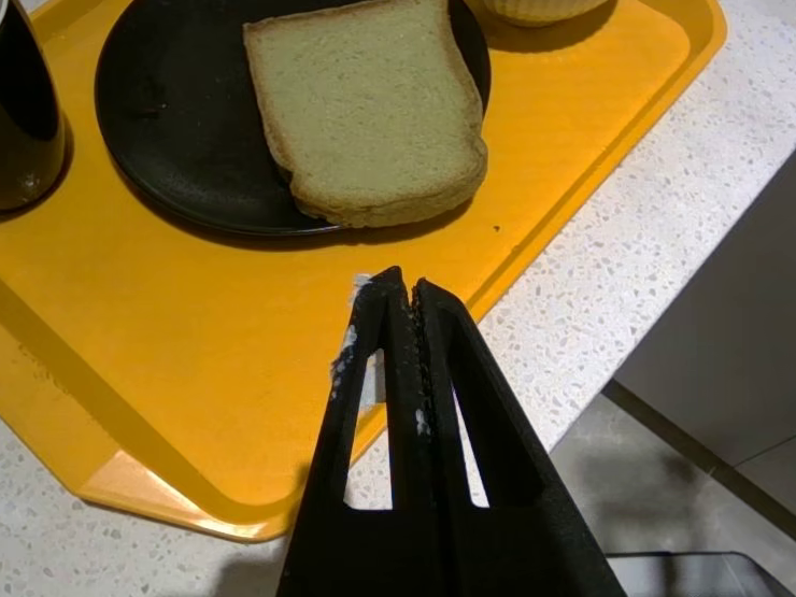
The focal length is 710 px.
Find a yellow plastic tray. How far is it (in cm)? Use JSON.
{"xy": [140, 336], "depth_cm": 31.7}
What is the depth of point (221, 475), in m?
0.290
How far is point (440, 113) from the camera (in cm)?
33.0
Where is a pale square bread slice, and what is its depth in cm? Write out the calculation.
Pixel: (369, 102)
Edges: (265, 136), (477, 91)
Apparent size = sqrt((477 - 265)^2 + (136 - 91)^2) = 217 px
True size: about 10.2 cm
Distance = focal length * true size / apparent size = 710 * 10.2 / 217 = 33.4 cm
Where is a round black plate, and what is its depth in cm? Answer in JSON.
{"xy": [173, 81], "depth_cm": 36.8}
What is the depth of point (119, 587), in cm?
27.2
